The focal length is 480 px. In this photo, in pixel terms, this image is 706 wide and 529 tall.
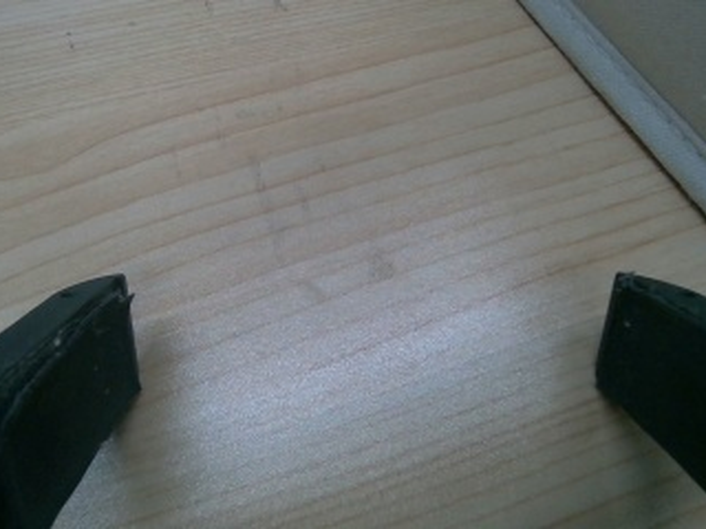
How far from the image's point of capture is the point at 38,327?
0.063m

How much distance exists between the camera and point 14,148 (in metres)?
0.113

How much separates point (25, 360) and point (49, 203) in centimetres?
6.4

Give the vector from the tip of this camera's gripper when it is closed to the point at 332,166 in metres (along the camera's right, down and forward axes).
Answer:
(-0.006, -0.031, 0.004)

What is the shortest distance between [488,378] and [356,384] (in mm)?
27

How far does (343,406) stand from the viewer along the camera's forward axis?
9.3 centimetres

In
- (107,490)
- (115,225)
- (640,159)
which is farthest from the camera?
(640,159)

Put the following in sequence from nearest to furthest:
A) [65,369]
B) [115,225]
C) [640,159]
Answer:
[65,369], [115,225], [640,159]

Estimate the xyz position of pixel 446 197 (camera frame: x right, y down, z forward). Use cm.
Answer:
(2.2, -1.6, 11.6)

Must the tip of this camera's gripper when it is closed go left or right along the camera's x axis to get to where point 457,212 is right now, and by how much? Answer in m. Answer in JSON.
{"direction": "right", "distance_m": 0.024}

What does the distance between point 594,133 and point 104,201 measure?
0.124m

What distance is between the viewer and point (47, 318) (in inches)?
2.55

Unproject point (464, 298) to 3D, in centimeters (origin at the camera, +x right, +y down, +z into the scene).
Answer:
(2.4, 0.7, 10.5)

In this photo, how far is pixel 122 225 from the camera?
4.17 inches

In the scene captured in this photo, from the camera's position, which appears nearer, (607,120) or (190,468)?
(190,468)

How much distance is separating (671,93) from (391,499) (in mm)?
123

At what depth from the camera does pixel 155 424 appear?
88 mm

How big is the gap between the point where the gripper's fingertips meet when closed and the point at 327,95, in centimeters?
5.4

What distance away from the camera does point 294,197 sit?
113mm

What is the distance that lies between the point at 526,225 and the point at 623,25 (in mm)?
70

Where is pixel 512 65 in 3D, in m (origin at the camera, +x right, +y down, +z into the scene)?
(0.045, -0.056, 0.138)

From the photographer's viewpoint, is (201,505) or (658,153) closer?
(201,505)

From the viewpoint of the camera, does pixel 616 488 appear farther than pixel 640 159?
No

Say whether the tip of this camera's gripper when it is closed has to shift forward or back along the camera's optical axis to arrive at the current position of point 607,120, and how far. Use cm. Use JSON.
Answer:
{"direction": "forward", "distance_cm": 1.8}

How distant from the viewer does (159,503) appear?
0.272 ft

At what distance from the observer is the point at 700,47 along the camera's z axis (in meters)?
0.126

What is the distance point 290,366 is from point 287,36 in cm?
9.6
